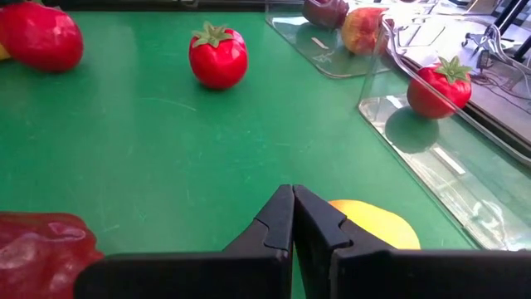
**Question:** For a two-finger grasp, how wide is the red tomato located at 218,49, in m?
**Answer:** 0.064 metres

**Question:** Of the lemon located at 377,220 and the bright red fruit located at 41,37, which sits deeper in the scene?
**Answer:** The bright red fruit

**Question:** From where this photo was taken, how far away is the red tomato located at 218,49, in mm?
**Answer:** 278 millimetres

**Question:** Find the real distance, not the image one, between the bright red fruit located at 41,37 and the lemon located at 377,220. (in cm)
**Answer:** 34.4 centimetres

